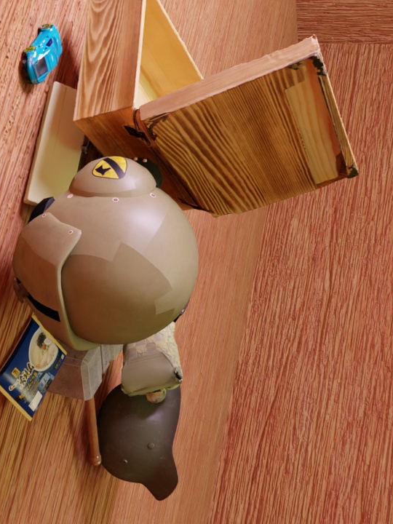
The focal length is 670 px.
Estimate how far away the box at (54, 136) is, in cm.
99.1
